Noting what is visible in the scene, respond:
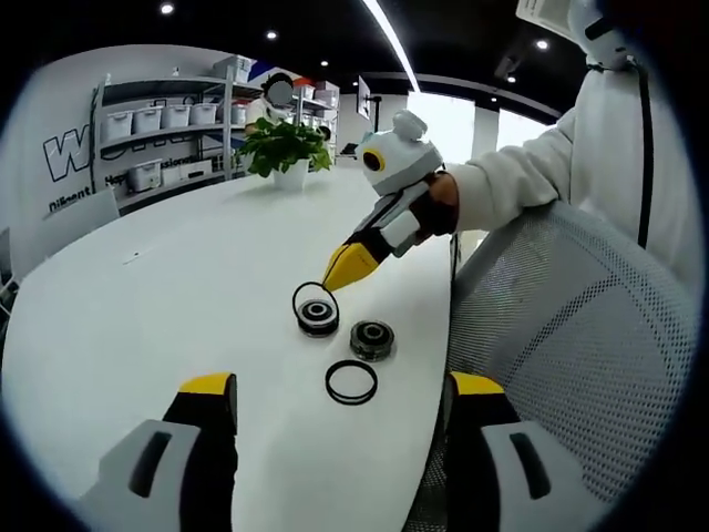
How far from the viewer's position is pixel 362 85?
1.691 metres

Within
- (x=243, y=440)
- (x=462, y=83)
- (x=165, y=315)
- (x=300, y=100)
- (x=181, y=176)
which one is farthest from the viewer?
(x=462, y=83)

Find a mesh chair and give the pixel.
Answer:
(554, 334)

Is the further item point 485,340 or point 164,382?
point 485,340

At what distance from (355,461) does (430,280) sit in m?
0.277

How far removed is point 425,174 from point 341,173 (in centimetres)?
137.7

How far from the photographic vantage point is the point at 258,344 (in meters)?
0.216

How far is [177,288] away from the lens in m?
0.277

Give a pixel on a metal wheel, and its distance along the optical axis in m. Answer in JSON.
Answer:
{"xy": [318, 316], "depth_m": 0.234}

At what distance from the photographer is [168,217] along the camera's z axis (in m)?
0.578

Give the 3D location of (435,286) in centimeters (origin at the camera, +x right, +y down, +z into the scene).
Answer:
(12.7, 2.3, 33.2)

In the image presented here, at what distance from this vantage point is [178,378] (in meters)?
0.159

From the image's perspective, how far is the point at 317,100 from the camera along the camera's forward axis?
3.533 metres

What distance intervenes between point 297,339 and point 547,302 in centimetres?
25.3

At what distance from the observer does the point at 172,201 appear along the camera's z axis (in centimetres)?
80.3

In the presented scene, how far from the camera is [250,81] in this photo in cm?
244.2

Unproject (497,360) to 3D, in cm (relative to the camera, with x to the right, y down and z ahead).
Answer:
(15.5, 9.5, 19.7)

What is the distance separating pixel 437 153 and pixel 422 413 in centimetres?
24.7

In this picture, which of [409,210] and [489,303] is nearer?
[409,210]
